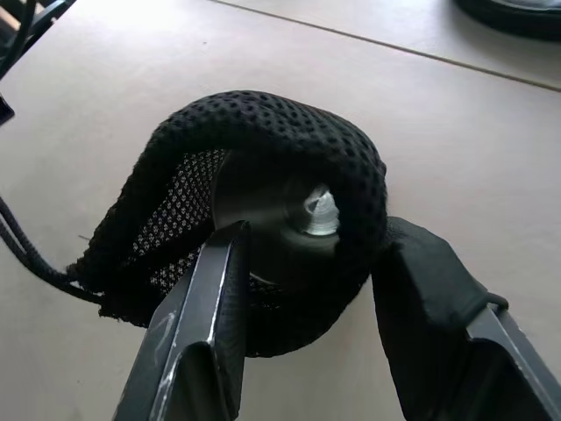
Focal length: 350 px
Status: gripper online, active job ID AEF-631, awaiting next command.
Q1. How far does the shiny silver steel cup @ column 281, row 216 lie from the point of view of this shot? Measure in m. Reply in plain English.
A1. From the lens, the shiny silver steel cup @ column 281, row 216 is about 0.113 m away.

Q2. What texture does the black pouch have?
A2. It has a mesh texture with many small holes.

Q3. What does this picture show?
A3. Two dark gripper fingers are at an open black mesh pouch with a shiny metal object inside, above a pale tiled floor.

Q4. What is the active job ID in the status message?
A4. The active job ID is AEF-631.

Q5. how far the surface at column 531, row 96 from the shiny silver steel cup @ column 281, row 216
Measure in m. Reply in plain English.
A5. From the surface at column 531, row 96 to the shiny silver steel cup @ column 281, row 216 it is 0.174 m.

